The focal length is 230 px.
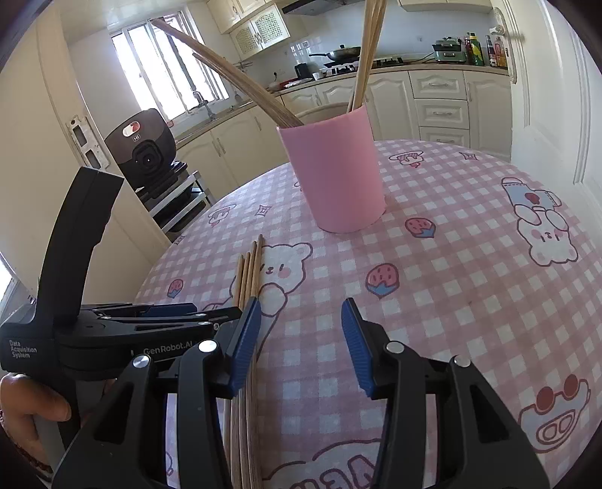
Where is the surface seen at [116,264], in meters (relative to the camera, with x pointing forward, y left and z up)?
(0.320, 0.329, -0.035)

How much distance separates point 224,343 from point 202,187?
3.040 ft

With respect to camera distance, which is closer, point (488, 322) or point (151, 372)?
point (151, 372)

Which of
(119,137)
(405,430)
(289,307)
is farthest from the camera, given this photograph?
(119,137)

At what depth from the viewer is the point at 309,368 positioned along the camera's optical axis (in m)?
0.135

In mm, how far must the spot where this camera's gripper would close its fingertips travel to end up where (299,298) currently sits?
52

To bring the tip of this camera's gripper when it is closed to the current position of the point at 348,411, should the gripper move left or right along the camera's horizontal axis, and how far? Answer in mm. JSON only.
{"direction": "right", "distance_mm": 26}

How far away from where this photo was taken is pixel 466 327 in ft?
0.370

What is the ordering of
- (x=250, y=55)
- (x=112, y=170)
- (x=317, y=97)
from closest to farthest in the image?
1. (x=112, y=170)
2. (x=317, y=97)
3. (x=250, y=55)

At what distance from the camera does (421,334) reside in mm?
124

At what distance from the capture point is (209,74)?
181.6 cm

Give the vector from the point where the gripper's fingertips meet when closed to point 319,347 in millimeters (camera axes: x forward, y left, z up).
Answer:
(16, -12, -32)

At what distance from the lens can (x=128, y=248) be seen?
0.344 meters

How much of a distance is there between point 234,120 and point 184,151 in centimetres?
49.8

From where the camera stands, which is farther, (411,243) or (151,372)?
(411,243)

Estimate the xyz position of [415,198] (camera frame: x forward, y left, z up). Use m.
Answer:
(0.220, -0.121, 0.048)

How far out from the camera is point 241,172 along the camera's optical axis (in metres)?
1.755

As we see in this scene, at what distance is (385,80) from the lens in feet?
4.218

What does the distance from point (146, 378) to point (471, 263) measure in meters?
0.205

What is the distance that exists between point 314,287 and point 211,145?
64.48 inches

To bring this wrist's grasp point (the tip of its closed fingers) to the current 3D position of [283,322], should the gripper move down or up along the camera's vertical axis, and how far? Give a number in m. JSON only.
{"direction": "down", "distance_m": 0.022}

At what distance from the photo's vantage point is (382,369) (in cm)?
6.9

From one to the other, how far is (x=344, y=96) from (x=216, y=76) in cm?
138.7

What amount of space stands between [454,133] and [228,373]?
1852mm

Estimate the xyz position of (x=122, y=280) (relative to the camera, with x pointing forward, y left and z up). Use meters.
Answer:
(0.329, 0.324, -0.064)

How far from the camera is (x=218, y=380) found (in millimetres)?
65

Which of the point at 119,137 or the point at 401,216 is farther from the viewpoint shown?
the point at 119,137
